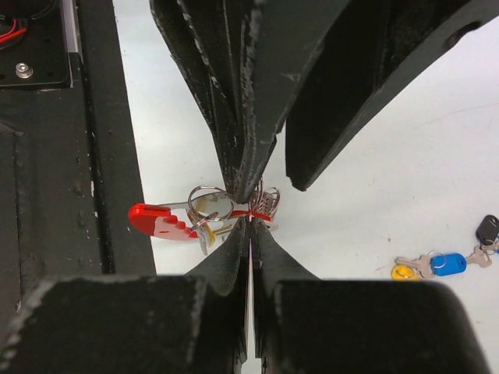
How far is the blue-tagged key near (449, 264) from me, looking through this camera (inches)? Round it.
Depth: 13 in.
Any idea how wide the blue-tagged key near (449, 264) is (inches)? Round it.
About 1 in, judging by the image.
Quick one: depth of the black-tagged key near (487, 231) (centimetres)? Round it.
The depth is 37 cm.
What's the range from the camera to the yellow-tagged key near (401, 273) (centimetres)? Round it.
Its depth is about 32 cm.
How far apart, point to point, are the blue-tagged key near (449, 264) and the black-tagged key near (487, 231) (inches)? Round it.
Close to 3 in.
